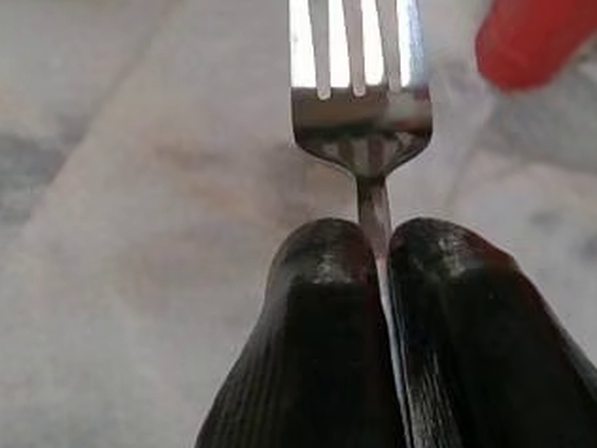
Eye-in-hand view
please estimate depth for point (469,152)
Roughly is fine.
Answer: approx. 72cm
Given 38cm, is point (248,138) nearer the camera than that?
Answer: no
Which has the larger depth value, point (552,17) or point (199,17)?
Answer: point (199,17)
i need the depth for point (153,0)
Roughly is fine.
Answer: approx. 75cm
